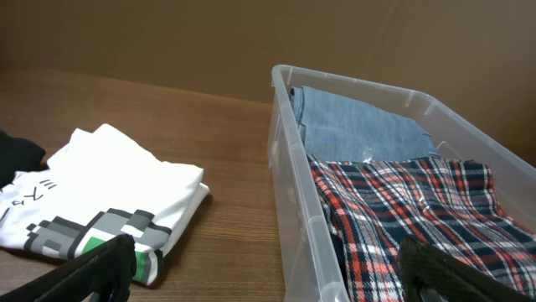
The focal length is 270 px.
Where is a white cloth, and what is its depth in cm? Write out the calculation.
Position in the image: (110, 192)
Endpoints: (16, 175), (188, 220)
Apparent span = sqrt((188 - 16)**2 + (220 - 175)**2) = 178 px
True span ~ 18.0 cm
Depth = focal length * true span / apparent span = 270 * 18.0 / 178 = 27.3 cm
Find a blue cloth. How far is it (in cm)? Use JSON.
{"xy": [350, 132], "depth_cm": 37.5}
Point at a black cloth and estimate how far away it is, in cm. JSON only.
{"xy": [21, 152], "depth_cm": 29.9}
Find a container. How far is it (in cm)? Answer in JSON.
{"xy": [313, 277], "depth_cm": 13.9}
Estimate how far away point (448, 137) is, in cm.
39.3
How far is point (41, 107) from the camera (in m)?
0.435
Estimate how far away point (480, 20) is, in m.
0.539
